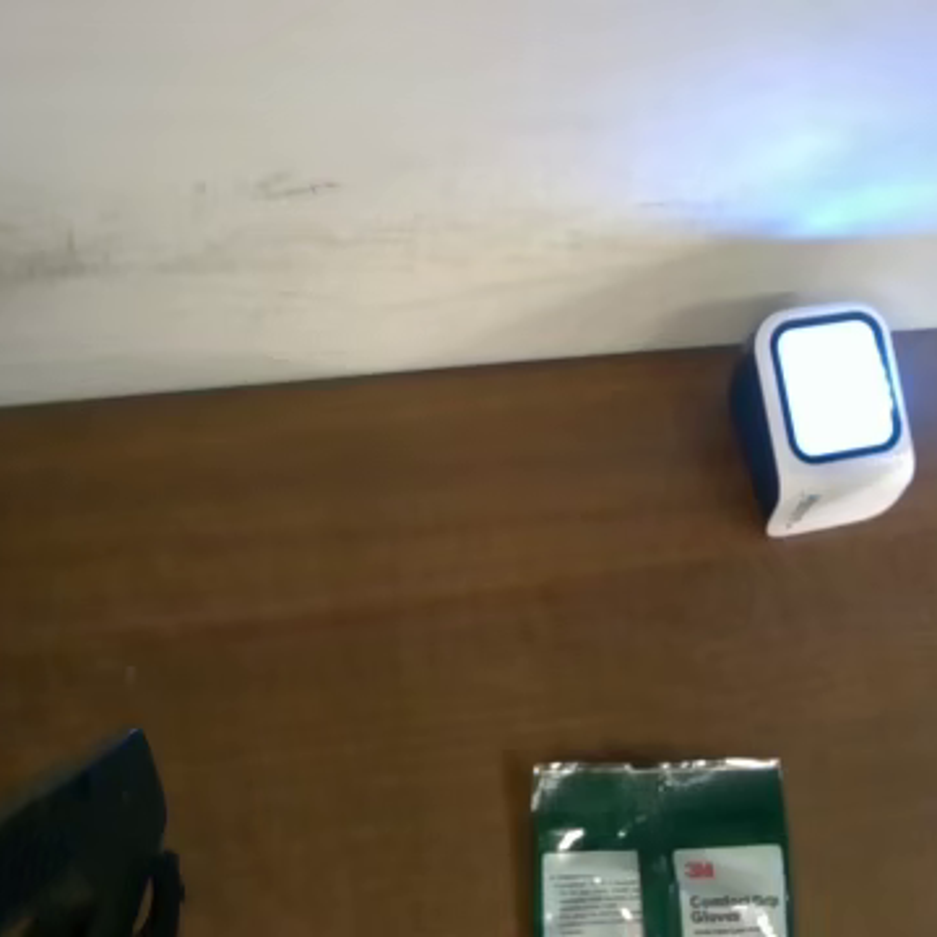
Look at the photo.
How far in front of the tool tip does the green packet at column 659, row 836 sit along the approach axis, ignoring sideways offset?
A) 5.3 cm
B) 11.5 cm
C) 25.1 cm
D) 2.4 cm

C)

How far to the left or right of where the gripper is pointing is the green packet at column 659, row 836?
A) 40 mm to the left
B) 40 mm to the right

B)

